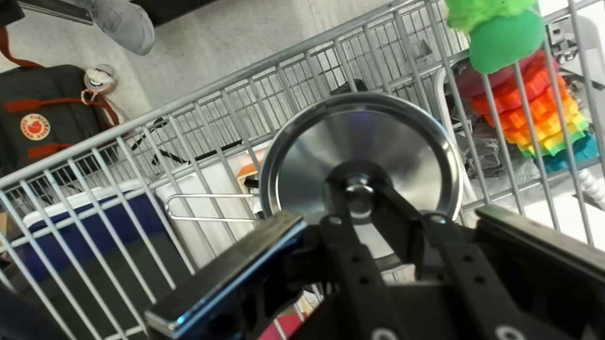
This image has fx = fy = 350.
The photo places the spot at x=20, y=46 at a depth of 91cm.
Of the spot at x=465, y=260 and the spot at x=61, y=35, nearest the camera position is the spot at x=465, y=260.
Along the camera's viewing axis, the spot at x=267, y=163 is 19cm out.
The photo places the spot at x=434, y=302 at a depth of 9cm.
